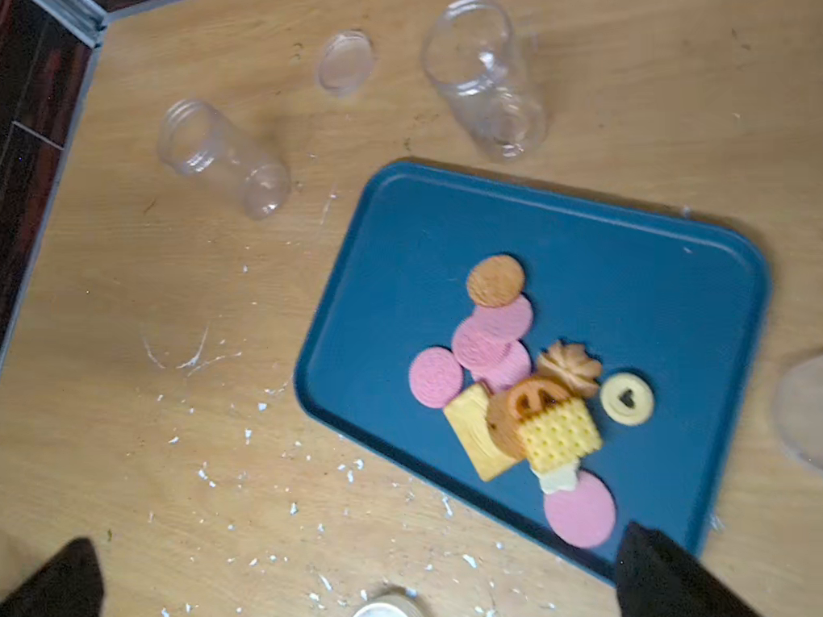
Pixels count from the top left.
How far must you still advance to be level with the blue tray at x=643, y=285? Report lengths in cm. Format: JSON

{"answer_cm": 26.2}

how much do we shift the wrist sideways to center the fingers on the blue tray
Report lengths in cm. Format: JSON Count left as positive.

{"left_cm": -19.5}

